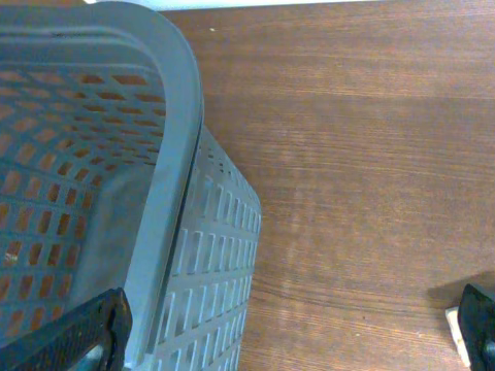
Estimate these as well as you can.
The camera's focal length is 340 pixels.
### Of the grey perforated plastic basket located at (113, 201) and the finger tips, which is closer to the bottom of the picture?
The finger tips are closer to the bottom edge than the grey perforated plastic basket located at (113, 201).

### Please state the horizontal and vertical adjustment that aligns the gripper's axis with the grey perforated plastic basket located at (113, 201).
You'd move 25.0cm to the left and 14.5cm down.

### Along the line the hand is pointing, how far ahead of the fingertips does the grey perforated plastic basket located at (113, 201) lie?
32.6cm in the pointing direction.

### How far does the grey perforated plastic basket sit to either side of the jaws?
25.0cm to the left, roughly.

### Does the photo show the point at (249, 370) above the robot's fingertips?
No.

